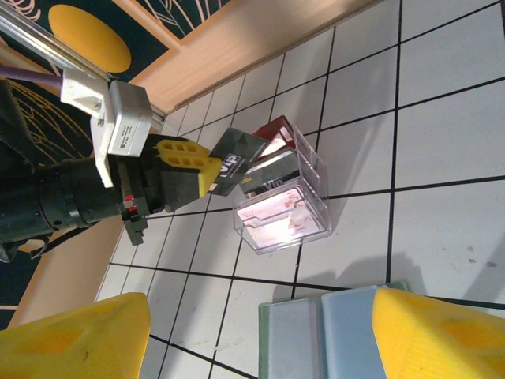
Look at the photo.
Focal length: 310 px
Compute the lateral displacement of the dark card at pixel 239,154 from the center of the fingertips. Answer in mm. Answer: 16 mm left, roughly.
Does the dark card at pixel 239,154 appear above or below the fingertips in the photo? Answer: The dark card at pixel 239,154 appears above the fingertips in the photo.
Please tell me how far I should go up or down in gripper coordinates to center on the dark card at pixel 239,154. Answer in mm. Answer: It's 33 mm down in the gripper's frame.
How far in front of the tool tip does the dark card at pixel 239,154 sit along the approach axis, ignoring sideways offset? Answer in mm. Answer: That'd be 229 mm.
